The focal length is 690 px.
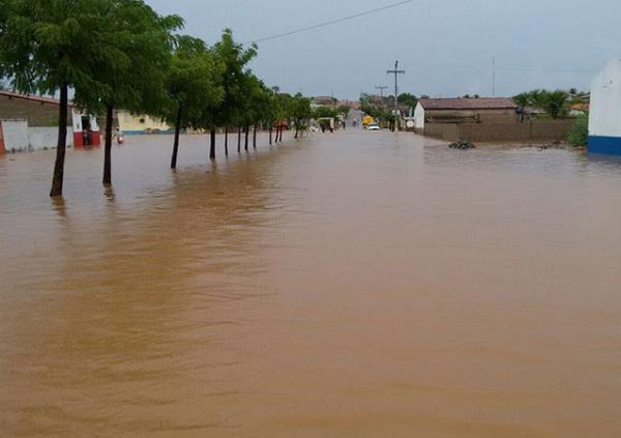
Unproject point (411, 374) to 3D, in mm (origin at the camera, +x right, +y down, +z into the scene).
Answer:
(760, 1168, 5203)

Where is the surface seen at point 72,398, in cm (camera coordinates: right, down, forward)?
(-166, 125, 482)

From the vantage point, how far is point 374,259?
9.25 metres

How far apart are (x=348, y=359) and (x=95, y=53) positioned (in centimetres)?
1177

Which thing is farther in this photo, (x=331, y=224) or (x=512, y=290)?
(x=331, y=224)

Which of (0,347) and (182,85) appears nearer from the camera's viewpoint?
(0,347)

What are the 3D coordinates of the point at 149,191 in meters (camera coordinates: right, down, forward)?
(-4.46, -0.77, 19.16)

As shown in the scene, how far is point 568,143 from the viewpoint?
44562 mm

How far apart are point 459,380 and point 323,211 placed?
9240 mm

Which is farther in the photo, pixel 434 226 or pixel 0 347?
pixel 434 226

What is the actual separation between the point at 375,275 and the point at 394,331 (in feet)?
7.09

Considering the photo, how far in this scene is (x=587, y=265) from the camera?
8781 millimetres

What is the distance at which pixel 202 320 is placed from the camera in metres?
6.60

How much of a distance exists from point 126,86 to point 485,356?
43.7 ft

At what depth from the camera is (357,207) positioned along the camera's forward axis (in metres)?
14.8

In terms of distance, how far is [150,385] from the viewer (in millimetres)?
5020

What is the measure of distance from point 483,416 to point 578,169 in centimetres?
2263

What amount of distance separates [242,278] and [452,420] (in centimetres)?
424

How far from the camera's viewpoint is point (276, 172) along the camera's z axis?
2558cm

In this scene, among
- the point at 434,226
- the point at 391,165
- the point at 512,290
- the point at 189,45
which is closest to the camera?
the point at 512,290

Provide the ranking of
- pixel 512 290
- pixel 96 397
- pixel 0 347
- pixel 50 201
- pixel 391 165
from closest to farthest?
pixel 96 397 → pixel 0 347 → pixel 512 290 → pixel 50 201 → pixel 391 165

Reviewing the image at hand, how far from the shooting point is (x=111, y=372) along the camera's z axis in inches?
209

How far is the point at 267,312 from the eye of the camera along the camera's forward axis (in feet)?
22.4
